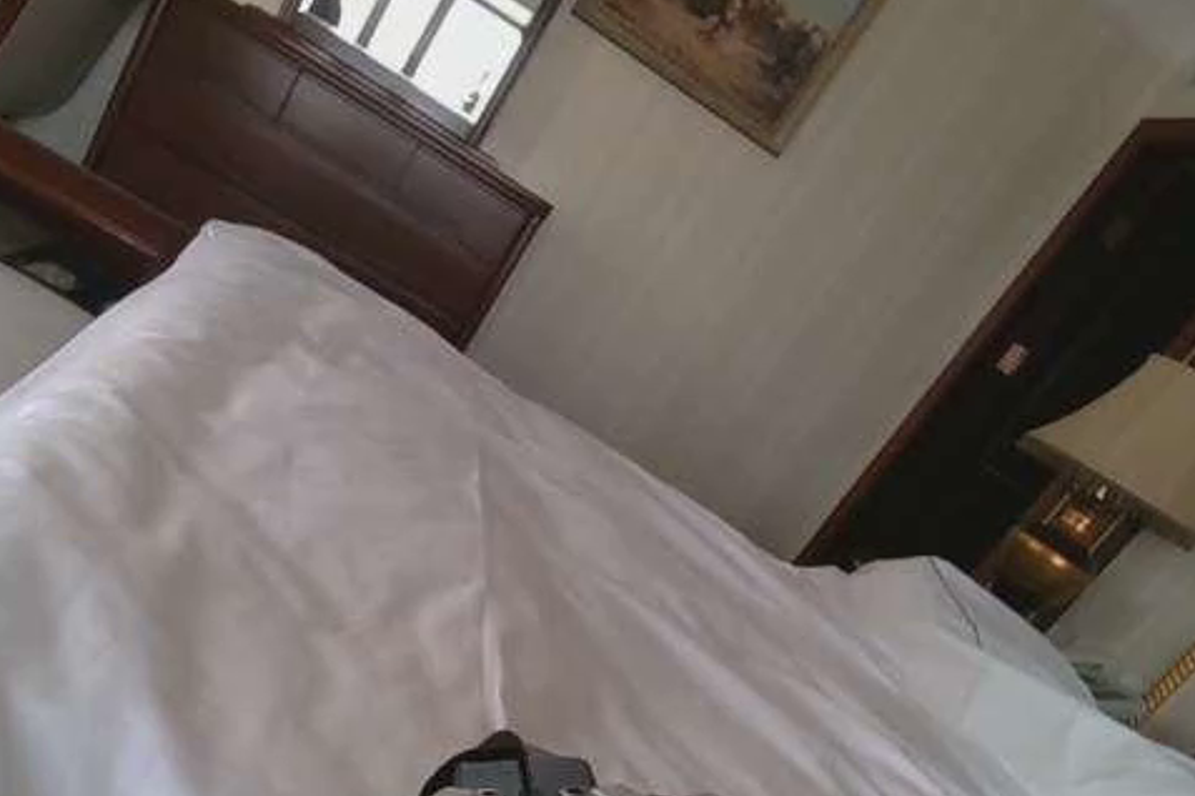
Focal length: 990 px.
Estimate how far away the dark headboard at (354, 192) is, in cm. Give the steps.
Physical size ~ 113.5 cm
Endpoints: (128, 61), (505, 281)
Size in pixels = sqrt((505 - 128)**2 + (281 - 61)**2) = 436 px
Distance from the camera = focal length * physical size / size in pixels = 990 * 113.5 / 436 = 257.7 cm
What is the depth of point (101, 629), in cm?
40.0
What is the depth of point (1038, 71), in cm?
311.1
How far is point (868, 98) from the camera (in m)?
3.118
